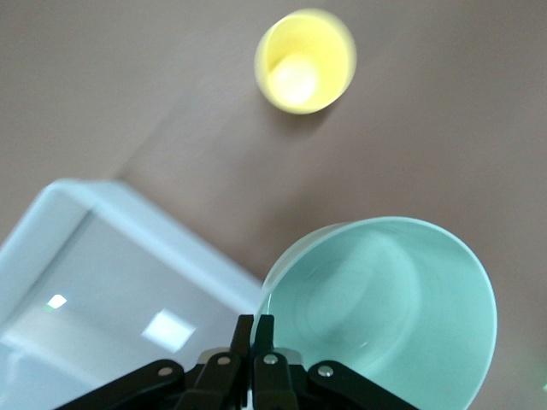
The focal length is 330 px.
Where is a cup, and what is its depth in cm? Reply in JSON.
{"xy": [304, 59], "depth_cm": 33.2}
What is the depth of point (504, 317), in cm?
42.0
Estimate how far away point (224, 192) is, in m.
0.361
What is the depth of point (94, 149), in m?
0.339
